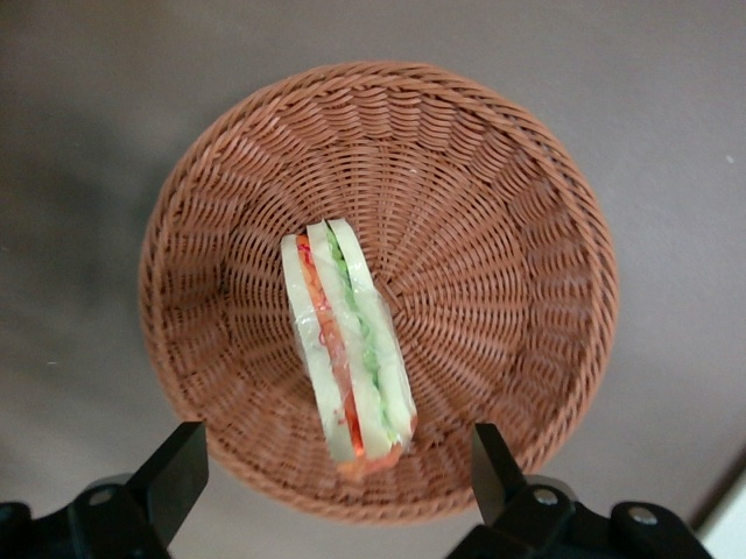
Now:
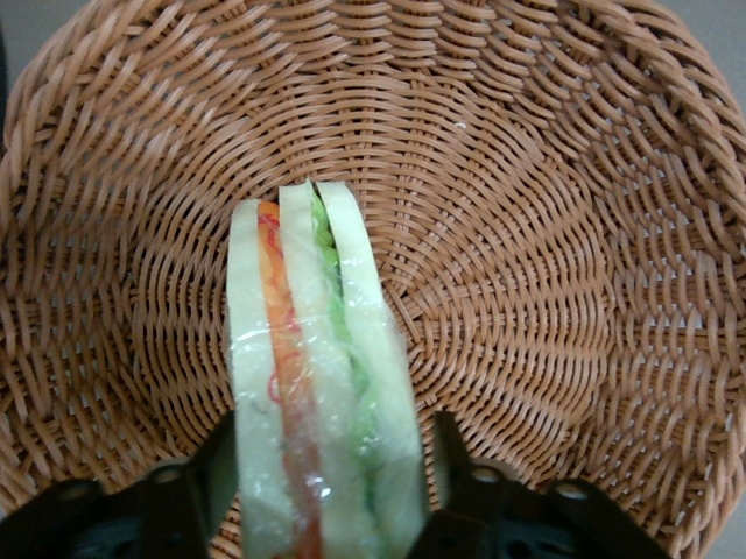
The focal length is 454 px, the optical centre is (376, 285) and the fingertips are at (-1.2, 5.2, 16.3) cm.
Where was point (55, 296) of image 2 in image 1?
[187, 304]
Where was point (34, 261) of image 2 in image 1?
[176, 285]
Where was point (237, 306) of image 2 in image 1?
[294, 299]
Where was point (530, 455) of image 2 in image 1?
[485, 374]
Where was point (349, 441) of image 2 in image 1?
[362, 358]
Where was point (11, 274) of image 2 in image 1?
[167, 294]
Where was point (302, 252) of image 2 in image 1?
[325, 264]
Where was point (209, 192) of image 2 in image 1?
[264, 231]
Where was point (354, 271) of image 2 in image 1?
[356, 272]
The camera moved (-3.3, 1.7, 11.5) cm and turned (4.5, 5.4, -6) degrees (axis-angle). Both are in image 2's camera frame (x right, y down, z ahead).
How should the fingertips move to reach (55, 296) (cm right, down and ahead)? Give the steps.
Match in image 1: (187, 304)
Lens distortion: small
Corrected for the turn = (187, 304) rotated by (-4.5, -5.4, 6) degrees = (131, 318)
Disparity in x = 131 - 55 = 76 px
Pixels from centre = 131 - 376 = -245 px
Depth = (focal length * move right - pixels from centre * move ahead) / disparity = (454 * (-3.3) - (-245) * 11.5) / 76 = (-1498.2 - (-2817.5)) / 76 = 1319.3 / 76 = 17.4 cm
Right of the camera = (x - centre x) * depth / focal length = (55 - 376) * 17.4 / 454 = -12.3 cm
Down from the camera = (y - centre y) * depth / focal length = (296 - 285) * 17.4 / 454 = 0.4 cm
From the fingertips = (right, down, depth) - fingertips = (-12.3, 0.4, 17.4) - (-1.2, 5.2, 16.3) = (-11.1, -4.8, 1.1) cm
Between the fingers? no
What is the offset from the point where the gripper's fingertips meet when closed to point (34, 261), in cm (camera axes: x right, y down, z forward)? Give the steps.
Match in image 1: (176, 285)
Lens distortion: small
Corrected for the turn = (176, 285) rotated by (-4.5, -5.4, 6) degrees = (122, 297)
Disparity in x = 122 - 34 = 88 px
Pixels from centre = 122 - 376 = -254 px
Depth = (focal length * move right - pixels from centre * move ahead) / disparity = (454 * (-3.3) - (-254) * 11.5) / 88 = (-1498.2 - (-2921)) / 88 = 1422.8 / 88 = 16.2 cm
Right of the camera ≈ -12.4 cm
Down from the camera ≈ -0.9 cm
From the fingertips = (right, down, depth) - fingertips = (-12.4, -0.9, 16.2) - (-1.2, 5.2, 16.3) = (-11.2, -6.1, -0.1) cm
Between the fingers? no
